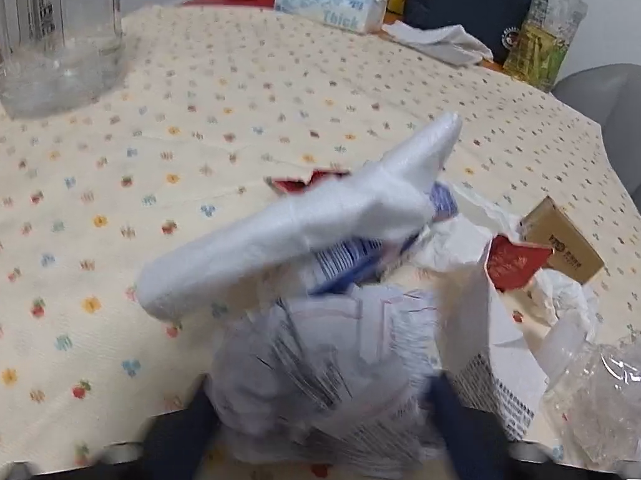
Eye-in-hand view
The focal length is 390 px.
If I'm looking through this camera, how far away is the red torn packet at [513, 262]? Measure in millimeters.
Close to 150 mm.

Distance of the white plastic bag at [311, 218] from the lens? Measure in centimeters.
Around 8.5 cm.

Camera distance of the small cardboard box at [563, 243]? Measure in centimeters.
The depth is 17.7 cm.

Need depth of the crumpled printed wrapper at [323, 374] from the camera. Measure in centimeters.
Depth: 9.8 cm.

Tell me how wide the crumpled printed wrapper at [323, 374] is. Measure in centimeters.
About 6.1 cm.

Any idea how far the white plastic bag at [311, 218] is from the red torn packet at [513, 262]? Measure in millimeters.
About 106 mm.

